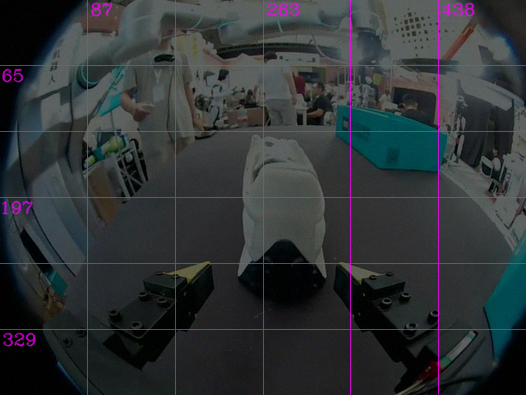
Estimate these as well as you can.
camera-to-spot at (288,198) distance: 106 mm
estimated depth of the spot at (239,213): 266 mm
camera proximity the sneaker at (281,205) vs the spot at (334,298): the sneaker at (281,205)
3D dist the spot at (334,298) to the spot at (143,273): 233 mm
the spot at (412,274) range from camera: 149 mm
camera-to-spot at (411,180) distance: 342 mm
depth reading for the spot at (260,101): 2623 mm
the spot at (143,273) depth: 165 mm
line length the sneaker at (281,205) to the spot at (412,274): 191 mm
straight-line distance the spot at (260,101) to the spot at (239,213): 2946 mm
